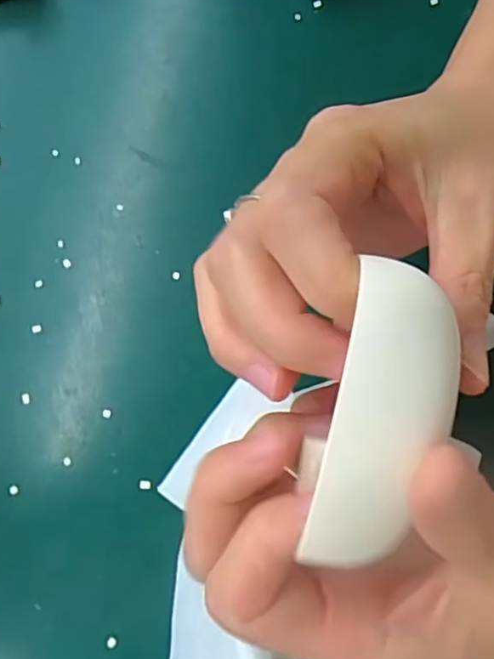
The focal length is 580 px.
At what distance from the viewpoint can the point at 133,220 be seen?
246 mm

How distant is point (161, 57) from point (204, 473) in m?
0.191

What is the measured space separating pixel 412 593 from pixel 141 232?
0.168m

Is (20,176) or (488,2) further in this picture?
(20,176)

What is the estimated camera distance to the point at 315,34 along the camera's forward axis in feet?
0.841

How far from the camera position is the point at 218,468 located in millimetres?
144

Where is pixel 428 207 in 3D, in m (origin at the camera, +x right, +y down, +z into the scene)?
(0.048, -0.032, 0.149)

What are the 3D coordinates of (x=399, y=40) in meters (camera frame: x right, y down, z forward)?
(0.072, -0.137, 0.262)

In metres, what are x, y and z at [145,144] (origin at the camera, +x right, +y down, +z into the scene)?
(-0.042, -0.079, 0.252)

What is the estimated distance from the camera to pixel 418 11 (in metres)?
0.262

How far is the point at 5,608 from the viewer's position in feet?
0.749

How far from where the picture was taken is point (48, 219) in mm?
249

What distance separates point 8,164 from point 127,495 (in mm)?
144

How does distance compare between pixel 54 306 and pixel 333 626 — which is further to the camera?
pixel 54 306

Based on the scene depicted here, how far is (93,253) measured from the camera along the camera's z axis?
9.66 inches

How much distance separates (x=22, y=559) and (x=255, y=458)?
132 mm

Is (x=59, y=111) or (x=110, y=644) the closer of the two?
(x=110, y=644)

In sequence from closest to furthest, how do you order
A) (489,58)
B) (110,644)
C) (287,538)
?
(287,538) < (489,58) < (110,644)

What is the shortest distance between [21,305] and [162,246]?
6.0cm

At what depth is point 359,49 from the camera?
0.259 metres

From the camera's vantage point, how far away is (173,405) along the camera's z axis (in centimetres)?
23.5

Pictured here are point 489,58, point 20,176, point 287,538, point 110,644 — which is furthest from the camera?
point 20,176

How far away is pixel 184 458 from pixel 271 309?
11.3cm
